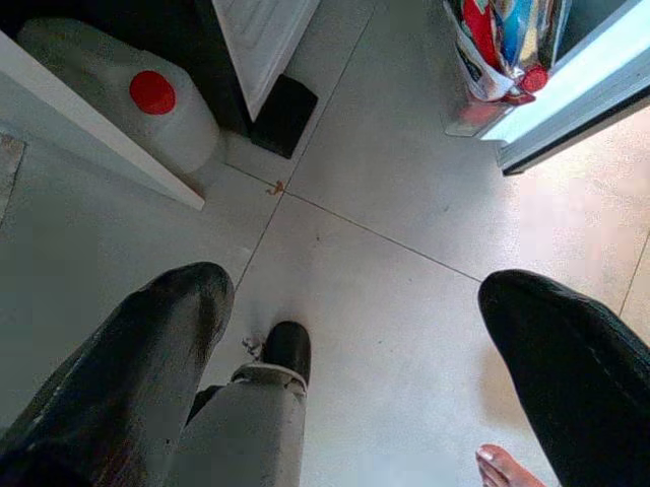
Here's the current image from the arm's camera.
[INFO] the tiled floor located at (407, 255) observed depth: 64.9 centimetres
[INFO] lens-to-surface at (468, 467) distance: 62.8 centimetres
[INFO] the red cap located at (153, 92) camera depth: 42.3 centimetres
[INFO] the surface at (402, 260) camera depth: 64.8 centimetres
[INFO] the surface at (445, 236) depth value: 65.2 centimetres
[INFO] depth of the surface at (126, 158): 40.0 centimetres
[INFO] viewer distance to the surface at (280, 92): 62.2 centimetres
